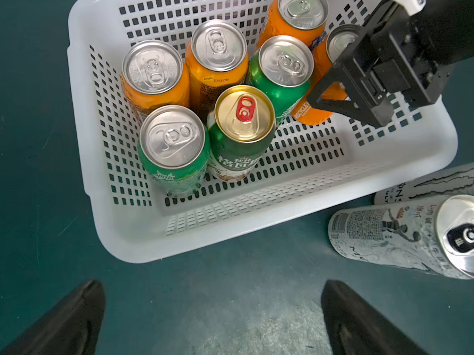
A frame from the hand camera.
Operator: Which side of the silver-white can located at x=447, y=235, right or left in the camera view, faces away from the dark green-and-white can located at x=174, y=141?
Robot: right
Operator: Which answer, right or left, is the true side of the gripper where the silver-white can located at x=447, y=235 sits in the camera view?
Robot: right
